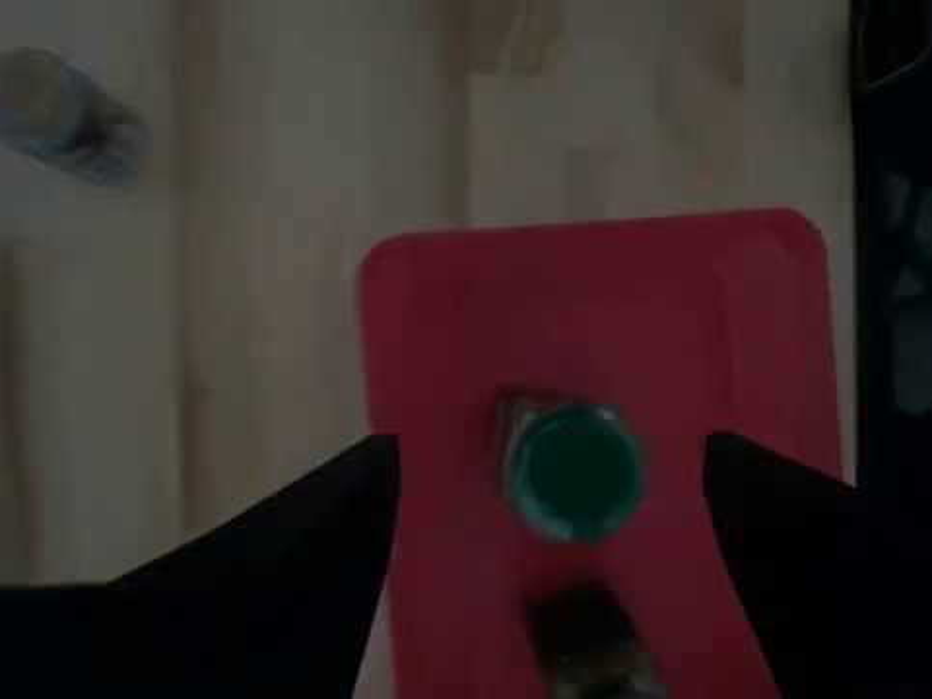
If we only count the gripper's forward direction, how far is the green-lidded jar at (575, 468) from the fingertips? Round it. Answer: 9 centimeters
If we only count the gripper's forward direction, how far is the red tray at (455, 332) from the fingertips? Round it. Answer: 20 centimeters
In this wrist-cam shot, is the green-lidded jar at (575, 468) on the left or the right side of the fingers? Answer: right
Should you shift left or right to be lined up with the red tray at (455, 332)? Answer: left
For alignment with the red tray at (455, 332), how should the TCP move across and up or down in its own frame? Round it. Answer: 3 centimeters left; 4 centimeters down
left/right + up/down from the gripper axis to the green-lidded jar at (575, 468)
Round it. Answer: 1 centimeter right, then 5 centimeters down
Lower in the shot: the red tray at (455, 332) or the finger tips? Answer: the finger tips
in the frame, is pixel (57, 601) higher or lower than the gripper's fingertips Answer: lower
